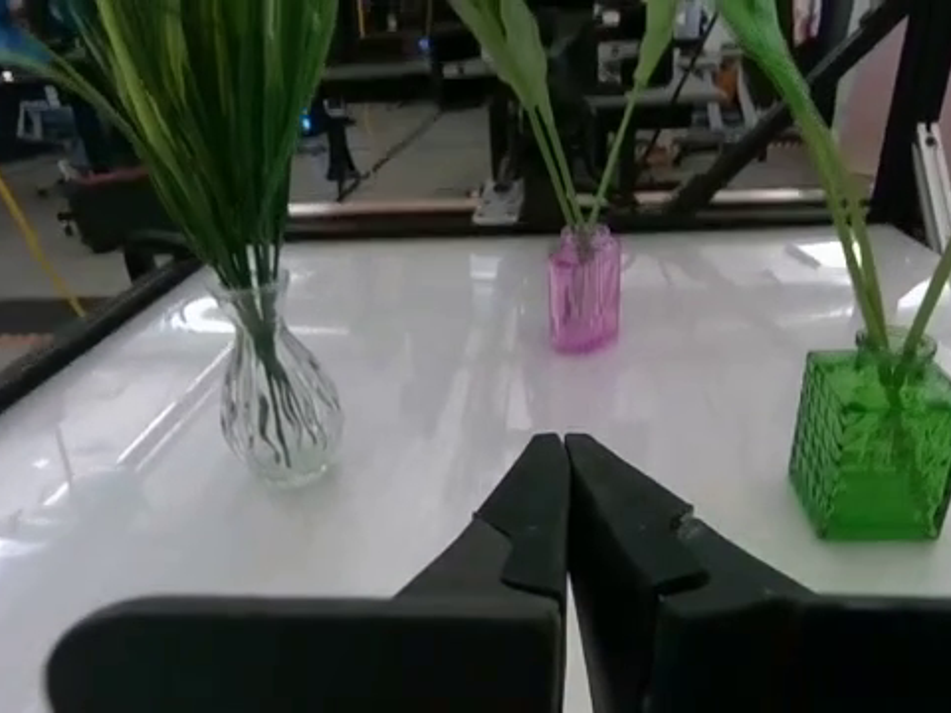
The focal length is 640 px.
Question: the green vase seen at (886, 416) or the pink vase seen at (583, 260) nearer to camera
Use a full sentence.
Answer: Between the green vase seen at (886, 416) and the pink vase seen at (583, 260), the one that comes first in depth is the green vase.

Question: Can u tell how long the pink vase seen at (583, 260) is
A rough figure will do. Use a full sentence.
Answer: Lengthwise, the pink vase seen at (583, 260) comes in at around 8 cm.

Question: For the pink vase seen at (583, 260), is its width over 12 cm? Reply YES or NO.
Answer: NO

